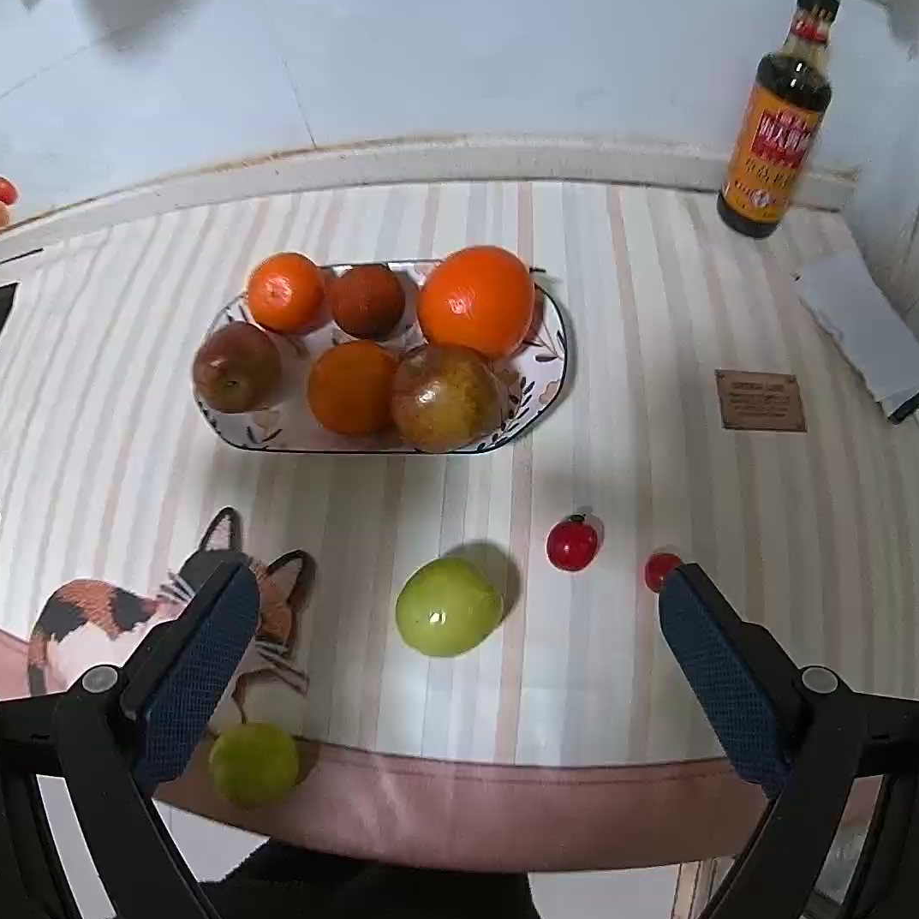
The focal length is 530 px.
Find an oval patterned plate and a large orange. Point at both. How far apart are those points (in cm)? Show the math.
Oval patterned plate: at (551, 372), depth ~ 34.9 cm
Large orange: at (476, 301), depth ~ 31.7 cm
Difference across the image ~ 6.5 cm
Depth difference = 34.9 - 31.7 = 3.2 cm
Total distance = sqrt(difference across the image**2 + depth difference**2) = sqrt(6.5**2 + 3.2**2) = 7.2 cm
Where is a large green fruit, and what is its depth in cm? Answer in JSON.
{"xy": [449, 605], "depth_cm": 27.0}
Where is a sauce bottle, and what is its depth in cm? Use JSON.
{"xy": [774, 123], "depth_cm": 30.5}
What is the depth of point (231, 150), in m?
0.443
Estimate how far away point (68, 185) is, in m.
0.453
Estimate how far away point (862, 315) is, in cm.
35.5
